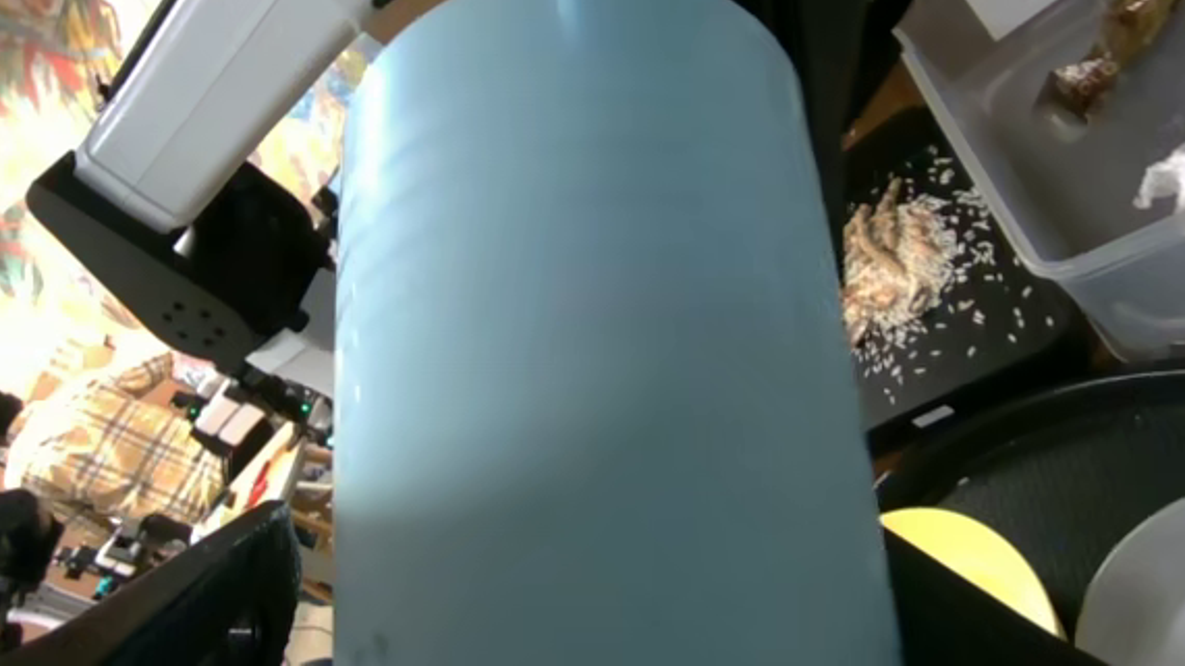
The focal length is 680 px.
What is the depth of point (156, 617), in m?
0.063
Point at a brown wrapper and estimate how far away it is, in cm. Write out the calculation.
Location: (1130, 36)
Edge pixels: (1113, 1), (1158, 31)
Size in pixels = √((1158 - 1113)² + (31 - 1)²) = 54 px
Real size ≈ 3.4 cm
Depth = focal length · real size / size in pixels = 680 · 3.4 / 54 = 42.8 cm
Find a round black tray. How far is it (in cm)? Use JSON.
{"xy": [1076, 459], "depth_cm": 35.4}
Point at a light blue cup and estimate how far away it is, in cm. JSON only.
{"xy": [604, 503], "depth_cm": 6.0}
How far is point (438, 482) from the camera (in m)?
0.065
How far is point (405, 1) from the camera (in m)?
0.230
